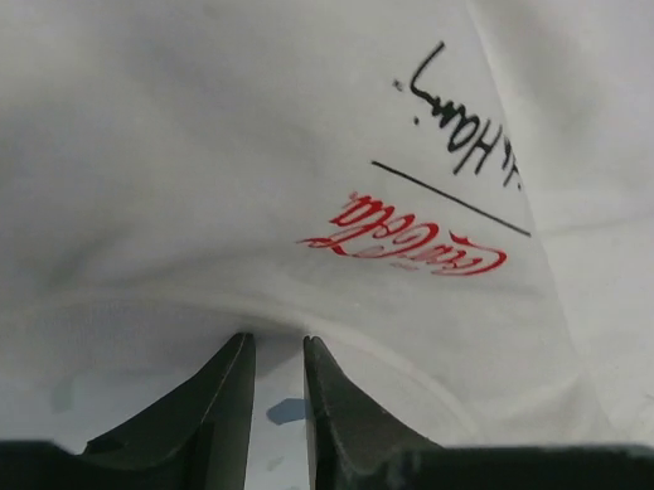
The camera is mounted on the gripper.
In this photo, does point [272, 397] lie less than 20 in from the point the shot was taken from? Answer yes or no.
yes
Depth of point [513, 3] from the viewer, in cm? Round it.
approx. 13 cm
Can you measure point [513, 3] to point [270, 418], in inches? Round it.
approx. 6 in
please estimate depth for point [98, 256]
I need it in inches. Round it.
approx. 5 in
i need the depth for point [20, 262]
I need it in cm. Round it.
approx. 12 cm
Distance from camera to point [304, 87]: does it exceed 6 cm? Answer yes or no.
yes
